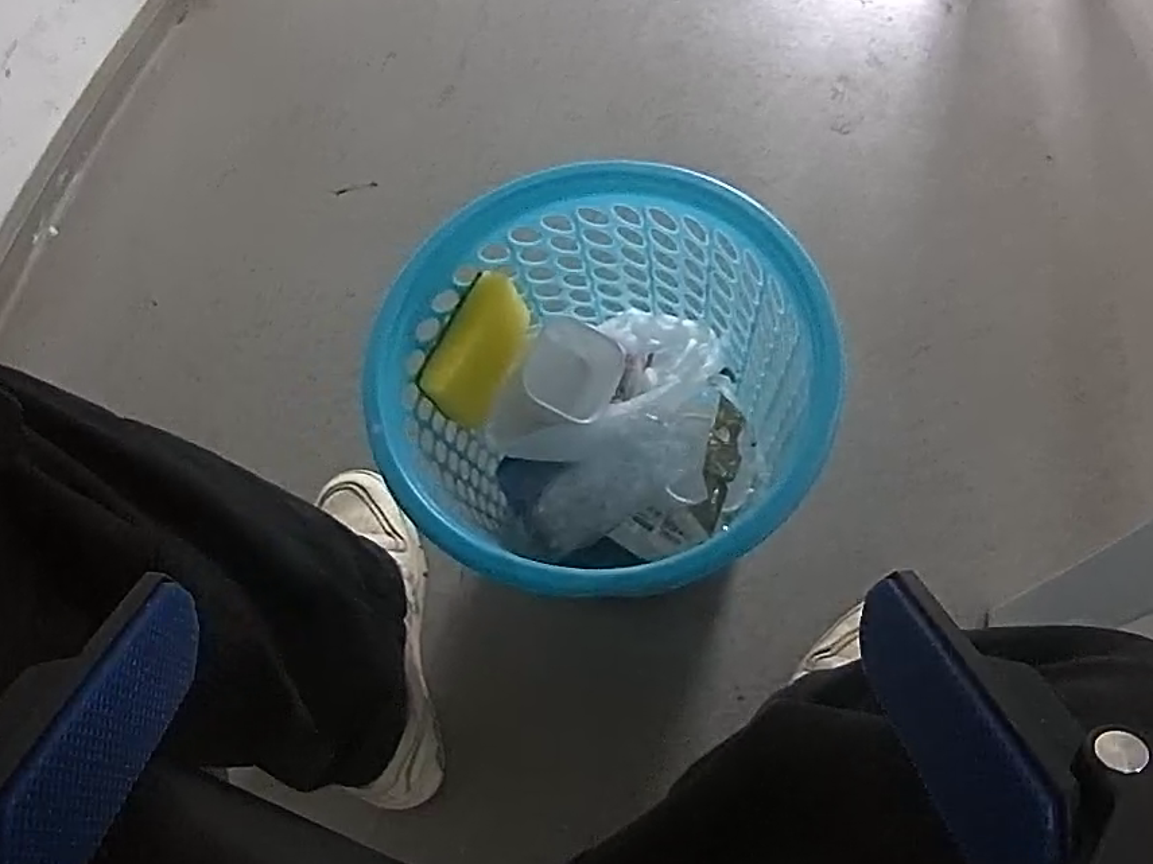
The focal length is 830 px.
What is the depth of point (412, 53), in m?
0.964
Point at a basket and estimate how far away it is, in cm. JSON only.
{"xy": [597, 240], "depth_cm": 55.5}
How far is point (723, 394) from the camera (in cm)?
54.0
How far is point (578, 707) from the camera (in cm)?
59.8
